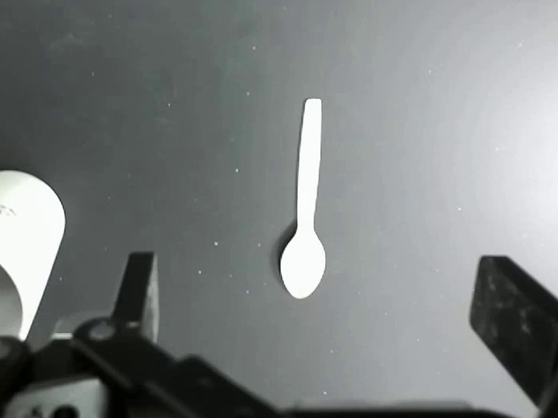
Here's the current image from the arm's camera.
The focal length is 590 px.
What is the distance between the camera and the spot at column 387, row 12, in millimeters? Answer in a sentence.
The depth of the spot at column 387, row 12 is 379 millimeters.
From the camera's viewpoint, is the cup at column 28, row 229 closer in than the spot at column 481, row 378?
yes
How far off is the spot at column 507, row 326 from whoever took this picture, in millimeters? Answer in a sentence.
The estimated depth of the spot at column 507, row 326 from the camera is 150 millimeters.
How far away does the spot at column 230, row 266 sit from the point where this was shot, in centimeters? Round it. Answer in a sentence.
The z-distance from the camera to the spot at column 230, row 266 is 42 centimeters.
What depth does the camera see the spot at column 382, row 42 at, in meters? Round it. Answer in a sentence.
The spot at column 382, row 42 is at a depth of 0.38 meters.
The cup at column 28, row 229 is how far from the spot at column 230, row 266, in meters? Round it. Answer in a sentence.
The estimated distance from the cup at column 28, row 229 to the spot at column 230, row 266 is 0.16 meters.
